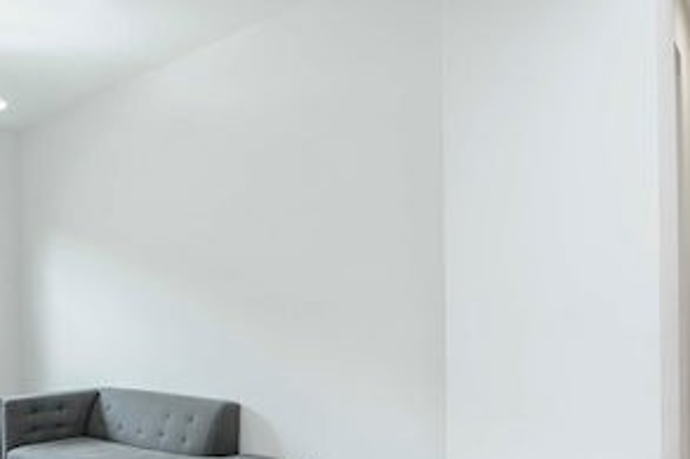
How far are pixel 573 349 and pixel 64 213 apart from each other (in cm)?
381

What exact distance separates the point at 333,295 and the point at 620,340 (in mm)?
1350

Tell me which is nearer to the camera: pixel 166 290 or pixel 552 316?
pixel 552 316

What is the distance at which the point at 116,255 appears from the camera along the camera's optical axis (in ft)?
14.1

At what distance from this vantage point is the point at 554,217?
2496mm

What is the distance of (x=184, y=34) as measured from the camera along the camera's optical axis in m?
3.78

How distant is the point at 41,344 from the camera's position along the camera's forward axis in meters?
4.76

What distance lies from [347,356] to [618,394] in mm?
1253

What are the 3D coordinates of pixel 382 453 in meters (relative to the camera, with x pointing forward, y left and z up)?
(3.02, -0.16, -1.08)

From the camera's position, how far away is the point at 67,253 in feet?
15.2

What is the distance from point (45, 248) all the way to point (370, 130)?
3.04 meters

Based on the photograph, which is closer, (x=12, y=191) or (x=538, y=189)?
(x=538, y=189)

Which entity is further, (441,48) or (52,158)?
(52,158)

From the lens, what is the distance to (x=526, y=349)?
8.17ft

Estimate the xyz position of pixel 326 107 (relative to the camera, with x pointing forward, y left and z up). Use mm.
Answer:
(3425, 136, 613)

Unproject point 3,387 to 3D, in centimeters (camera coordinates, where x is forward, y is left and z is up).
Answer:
(475, 289, -132)

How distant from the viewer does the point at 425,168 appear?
3.09m

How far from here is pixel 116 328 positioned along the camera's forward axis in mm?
4223

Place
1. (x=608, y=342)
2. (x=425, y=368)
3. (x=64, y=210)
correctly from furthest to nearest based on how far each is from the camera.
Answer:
(x=64, y=210) → (x=425, y=368) → (x=608, y=342)

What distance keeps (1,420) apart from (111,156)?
2009 millimetres

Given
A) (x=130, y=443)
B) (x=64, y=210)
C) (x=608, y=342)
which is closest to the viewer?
(x=608, y=342)

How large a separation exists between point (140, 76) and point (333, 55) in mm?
1602

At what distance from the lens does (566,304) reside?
2442 mm
